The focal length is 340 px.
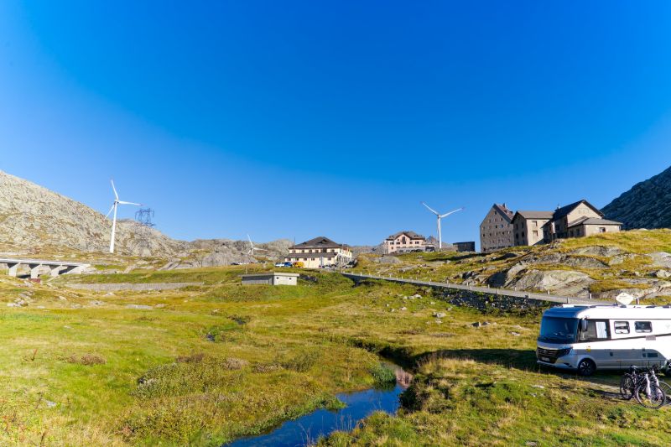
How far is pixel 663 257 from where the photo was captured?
67.4m

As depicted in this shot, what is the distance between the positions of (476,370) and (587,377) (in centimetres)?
671

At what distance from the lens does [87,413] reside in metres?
17.9

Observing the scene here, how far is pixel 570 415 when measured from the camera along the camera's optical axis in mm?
16234

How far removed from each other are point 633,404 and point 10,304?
233ft

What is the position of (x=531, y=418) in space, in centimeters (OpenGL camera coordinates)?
(933, -927, -1628)

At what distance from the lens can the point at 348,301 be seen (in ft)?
251

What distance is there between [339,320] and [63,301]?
54094 millimetres

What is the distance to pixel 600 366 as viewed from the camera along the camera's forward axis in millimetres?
22656

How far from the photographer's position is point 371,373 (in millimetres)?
30047

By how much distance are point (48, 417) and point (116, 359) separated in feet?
34.4

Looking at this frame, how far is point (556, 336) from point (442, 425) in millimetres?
12750

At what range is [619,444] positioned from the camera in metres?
12.9

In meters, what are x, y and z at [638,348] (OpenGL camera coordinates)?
(19.87, -8.19, -22.39)

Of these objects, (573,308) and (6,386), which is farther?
(573,308)

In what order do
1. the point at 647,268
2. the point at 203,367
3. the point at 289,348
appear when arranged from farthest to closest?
the point at 647,268
the point at 289,348
the point at 203,367

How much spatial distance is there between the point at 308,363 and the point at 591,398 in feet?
67.2

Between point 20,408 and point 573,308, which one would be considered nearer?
point 20,408

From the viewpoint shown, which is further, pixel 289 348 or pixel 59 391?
pixel 289 348

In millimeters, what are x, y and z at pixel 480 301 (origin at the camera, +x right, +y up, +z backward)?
(24524, -13221, -57906)

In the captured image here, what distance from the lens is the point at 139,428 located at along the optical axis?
17234 mm

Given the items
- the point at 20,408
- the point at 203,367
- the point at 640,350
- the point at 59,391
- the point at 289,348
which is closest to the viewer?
the point at 20,408

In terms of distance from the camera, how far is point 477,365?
86.7 feet
